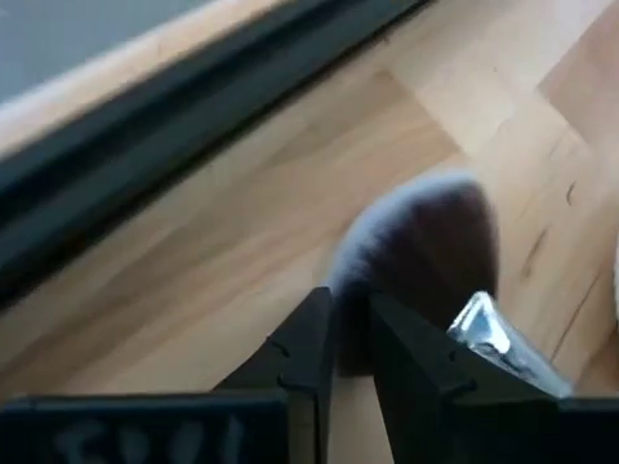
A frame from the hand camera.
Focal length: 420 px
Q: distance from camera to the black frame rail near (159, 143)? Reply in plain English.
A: The distance from the camera to the black frame rail near (159, 143) is 97 mm.
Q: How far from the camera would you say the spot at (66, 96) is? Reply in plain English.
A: The depth of the spot at (66, 96) is 104 mm.
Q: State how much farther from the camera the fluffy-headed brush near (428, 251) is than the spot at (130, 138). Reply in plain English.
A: With the spot at (130, 138) set to zero depth, the fluffy-headed brush near (428, 251) sits at 31 mm.
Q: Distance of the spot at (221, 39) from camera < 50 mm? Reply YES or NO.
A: NO
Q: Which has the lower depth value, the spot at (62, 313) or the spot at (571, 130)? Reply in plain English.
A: In this photo, of the spot at (62, 313) and the spot at (571, 130), the one closer to the camera is the spot at (62, 313).
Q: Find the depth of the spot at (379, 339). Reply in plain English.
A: The spot at (379, 339) lies at roughly 90 mm from the camera.
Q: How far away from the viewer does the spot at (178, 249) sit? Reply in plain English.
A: The distance between the lens and the spot at (178, 249) is 104 mm.
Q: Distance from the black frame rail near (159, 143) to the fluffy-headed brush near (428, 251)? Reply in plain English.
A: The distance from the fluffy-headed brush near (428, 251) to the black frame rail near (159, 143) is 81 mm.
